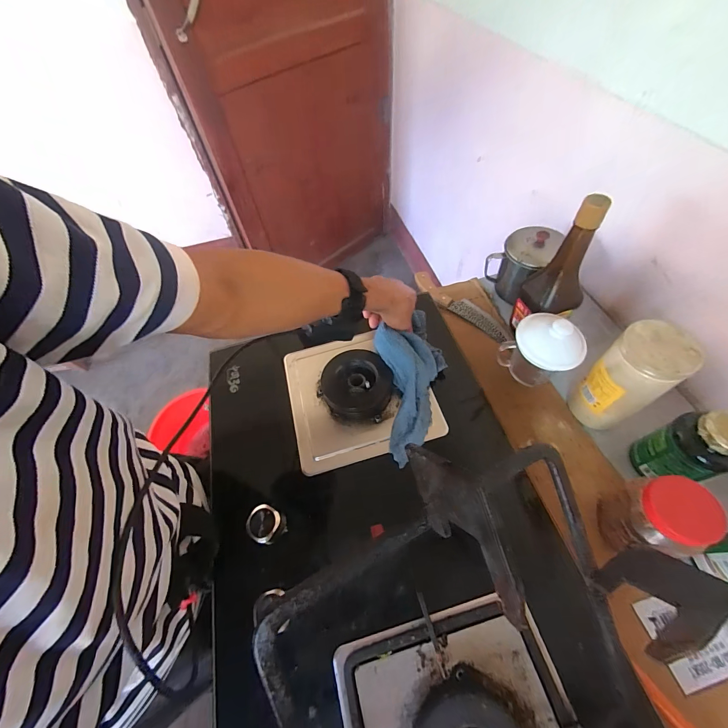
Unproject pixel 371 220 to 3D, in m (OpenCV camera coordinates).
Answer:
(0.041, -0.762, 1.757)

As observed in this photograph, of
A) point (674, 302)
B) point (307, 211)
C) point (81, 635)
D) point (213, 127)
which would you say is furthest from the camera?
point (307, 211)

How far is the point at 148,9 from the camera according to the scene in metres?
1.004

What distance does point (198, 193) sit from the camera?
1558mm

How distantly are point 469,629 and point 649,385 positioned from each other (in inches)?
14.26

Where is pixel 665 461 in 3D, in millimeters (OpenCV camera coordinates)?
(405, 131, 445)

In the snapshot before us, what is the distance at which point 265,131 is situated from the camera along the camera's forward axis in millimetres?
1196

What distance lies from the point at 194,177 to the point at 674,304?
5.796 feet

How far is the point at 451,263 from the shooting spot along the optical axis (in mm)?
1571

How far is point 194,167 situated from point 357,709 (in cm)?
181.6

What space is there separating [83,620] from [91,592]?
0.051 feet

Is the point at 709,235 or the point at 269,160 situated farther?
the point at 269,160

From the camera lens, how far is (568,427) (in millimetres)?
542

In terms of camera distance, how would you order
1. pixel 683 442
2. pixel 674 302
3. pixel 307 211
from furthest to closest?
pixel 307 211, pixel 674 302, pixel 683 442

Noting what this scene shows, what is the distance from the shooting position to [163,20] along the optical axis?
1.008 m

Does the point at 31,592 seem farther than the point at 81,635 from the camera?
No

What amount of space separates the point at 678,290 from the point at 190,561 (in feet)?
2.641

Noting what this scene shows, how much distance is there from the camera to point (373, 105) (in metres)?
1.334

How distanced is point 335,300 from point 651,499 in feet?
1.405

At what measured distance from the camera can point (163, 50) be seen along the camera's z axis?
1.111 metres

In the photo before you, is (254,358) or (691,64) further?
(254,358)

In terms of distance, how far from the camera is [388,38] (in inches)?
43.90

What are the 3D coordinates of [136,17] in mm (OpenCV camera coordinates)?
(-729, -1112, 1062)
